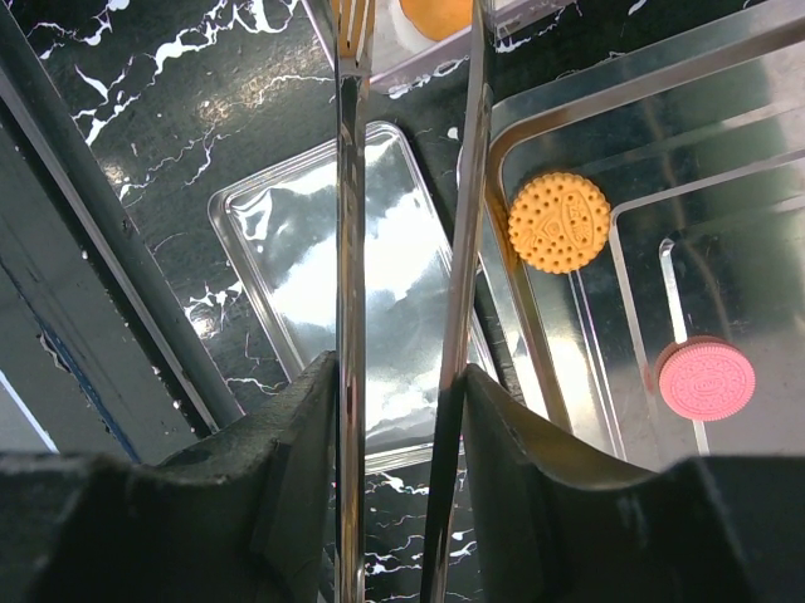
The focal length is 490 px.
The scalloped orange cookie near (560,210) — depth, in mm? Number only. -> 235
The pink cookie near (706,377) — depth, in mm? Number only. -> 254
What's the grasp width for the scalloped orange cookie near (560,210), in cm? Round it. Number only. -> 5
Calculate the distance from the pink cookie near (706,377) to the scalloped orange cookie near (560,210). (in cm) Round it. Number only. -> 12
